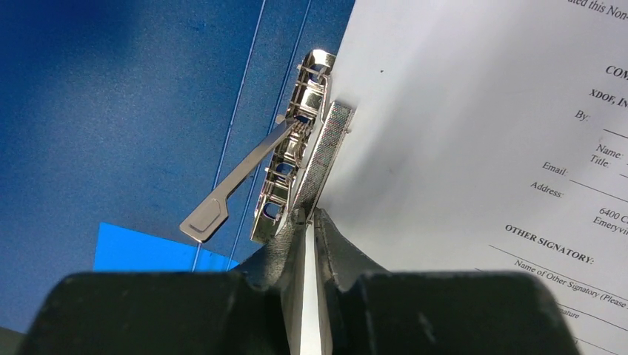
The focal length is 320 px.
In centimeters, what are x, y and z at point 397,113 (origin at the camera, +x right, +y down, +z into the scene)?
(3.5, -2.7, 13.3)

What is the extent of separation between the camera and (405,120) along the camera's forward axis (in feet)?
0.44

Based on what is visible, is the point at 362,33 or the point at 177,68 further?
the point at 177,68

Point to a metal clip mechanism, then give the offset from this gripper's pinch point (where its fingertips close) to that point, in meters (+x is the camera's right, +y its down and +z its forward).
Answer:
[297,154], offset (-0.006, -0.028, -0.008)

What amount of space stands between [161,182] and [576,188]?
192 mm

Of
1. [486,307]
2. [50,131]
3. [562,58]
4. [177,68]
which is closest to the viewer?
[486,307]

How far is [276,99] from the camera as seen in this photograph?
14.4 cm

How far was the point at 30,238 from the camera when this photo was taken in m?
0.20

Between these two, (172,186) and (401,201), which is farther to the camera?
(172,186)

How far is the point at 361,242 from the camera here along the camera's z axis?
151 millimetres

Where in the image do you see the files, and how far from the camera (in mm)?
(459, 149), 133 mm

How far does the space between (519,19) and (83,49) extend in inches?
7.57

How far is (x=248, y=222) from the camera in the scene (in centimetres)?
16.5

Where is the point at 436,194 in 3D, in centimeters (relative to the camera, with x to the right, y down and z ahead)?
(5.4, 0.7, 14.0)

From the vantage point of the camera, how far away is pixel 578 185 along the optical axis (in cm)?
13.0

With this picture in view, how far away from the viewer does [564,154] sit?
0.417 ft

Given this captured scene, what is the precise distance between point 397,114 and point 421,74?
0.02m

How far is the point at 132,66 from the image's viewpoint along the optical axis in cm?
15.2

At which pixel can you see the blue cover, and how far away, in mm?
(111,111), 162 mm

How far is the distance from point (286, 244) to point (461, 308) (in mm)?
71
